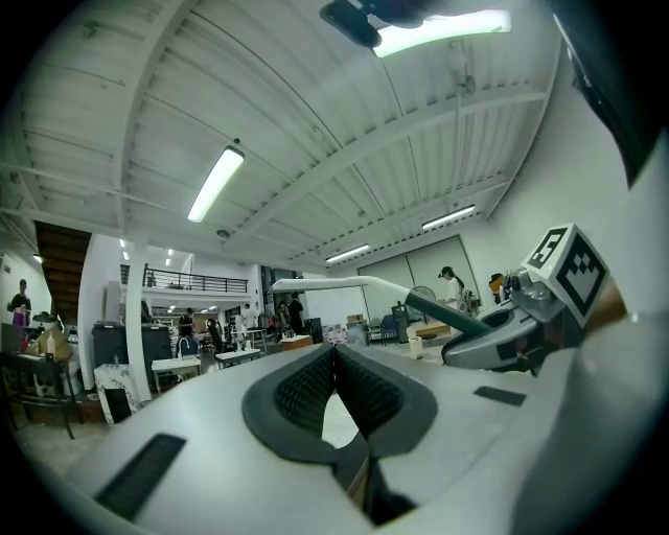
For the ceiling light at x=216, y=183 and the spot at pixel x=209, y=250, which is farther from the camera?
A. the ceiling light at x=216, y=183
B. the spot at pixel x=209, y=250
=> B
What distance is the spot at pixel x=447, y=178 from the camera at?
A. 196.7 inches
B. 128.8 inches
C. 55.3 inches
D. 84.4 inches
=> D
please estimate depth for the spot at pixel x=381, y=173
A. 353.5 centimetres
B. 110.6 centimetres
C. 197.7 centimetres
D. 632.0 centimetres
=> C
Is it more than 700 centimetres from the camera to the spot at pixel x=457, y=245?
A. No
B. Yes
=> A
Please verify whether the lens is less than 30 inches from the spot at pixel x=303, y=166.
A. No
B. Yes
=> A
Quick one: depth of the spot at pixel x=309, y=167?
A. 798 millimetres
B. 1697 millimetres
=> B
